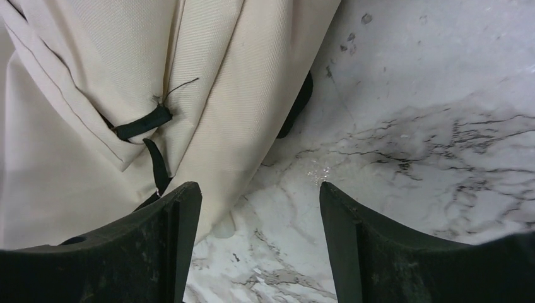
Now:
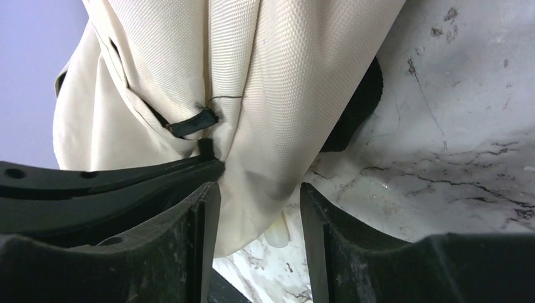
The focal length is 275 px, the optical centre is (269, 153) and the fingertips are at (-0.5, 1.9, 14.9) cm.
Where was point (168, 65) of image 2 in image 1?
[130, 64]
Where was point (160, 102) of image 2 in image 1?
[108, 103]
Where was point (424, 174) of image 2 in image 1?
[343, 150]
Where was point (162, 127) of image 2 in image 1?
[106, 130]
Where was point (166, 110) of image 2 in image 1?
[113, 111]
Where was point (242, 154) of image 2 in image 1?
[201, 152]
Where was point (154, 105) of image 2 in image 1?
[100, 106]
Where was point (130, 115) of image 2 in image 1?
[58, 123]
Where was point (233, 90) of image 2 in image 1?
[199, 86]
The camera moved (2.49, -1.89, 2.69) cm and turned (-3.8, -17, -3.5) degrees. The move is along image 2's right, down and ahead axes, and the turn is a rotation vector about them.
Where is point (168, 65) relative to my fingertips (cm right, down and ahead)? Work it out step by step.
Match in image 1: (130, 64)
Lens distortion: small
Corrected for the turn = (130, 64) rotated by (3.8, 17, 3.5) degrees = (225, 47)
Disparity in x = 225 − 168 = 57 px
Pixels from centre = 225 − 269 = -44 px
Depth = (focal length × move right − pixels from centre × move ahead) ÷ disparity = (275 × 2.49 − (-44) × 2.69) ÷ 57 = (684.75 − (-118.36)) ÷ 57 = 803.11 ÷ 57 = 14.1 cm
Right of the camera = (x − centre x) × depth ÷ focal length = (168 − 269) × 14.1 ÷ 275 = -5.2 cm
Down from the camera = (y − centre y) × depth ÷ focal length = (65 − 153) × 14.1 ÷ 275 = -4.5 cm
From the fingertips = (right, down, depth) − fingertips = (-5.2, -4.5, 14.1) − (-0.5, 1.9, 14.9) = (-4.7, -6.4, -0.8) cm
If I closed now, would that point be between the fingertips? no
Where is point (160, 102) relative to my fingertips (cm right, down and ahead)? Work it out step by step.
Match in image 1: (108, 103)
Lens distortion: small
Corrected for the turn = (108, 103) rotated by (3.8, 17, 3.5) degrees = (206, 84)
Disparity in x = 206 − 160 = 46 px
Pixels from centre = 206 − 269 = -63 px
Depth = (focal length × move right − pixels from centre × move ahead) ÷ disparity = (275 × 2.49 − (-63) × 2.69) ÷ 46 = (684.75 − (-169.47)) ÷ 46 = 854.22 ÷ 46 = 18.6 cm
Right of the camera = (x − centre x) × depth ÷ focal length = (160 − 269) × 18.6 ÷ 275 = -7.4 cm
Down from the camera = (y − centre y) × depth ÷ focal length = (102 − 153) × 18.6 ÷ 275 = -3.4 cm
From the fingertips = (right, down, depth) − fingertips = (-7.4, -3.4, 18.6) − (-0.5, 1.9, 14.9) = (-6.9, -5.3, 3.7) cm
If I closed now, would that point be between the fingertips? no
